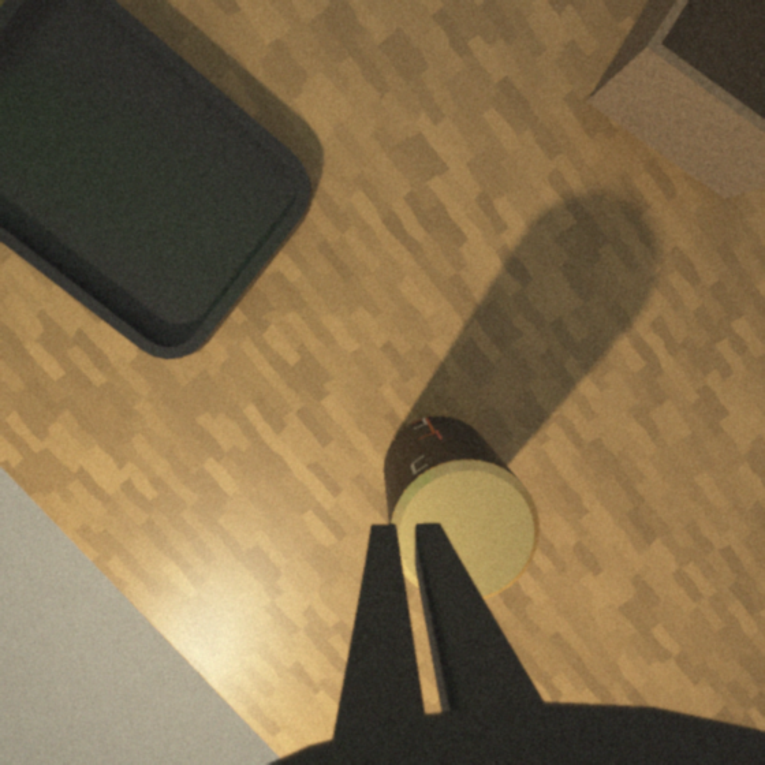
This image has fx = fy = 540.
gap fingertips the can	12.4 centimeters
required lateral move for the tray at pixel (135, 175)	left
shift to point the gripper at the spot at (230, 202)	left by 9.4 centimeters, up by 12.4 centimeters
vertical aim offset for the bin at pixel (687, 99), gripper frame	up by 16.8 centimeters
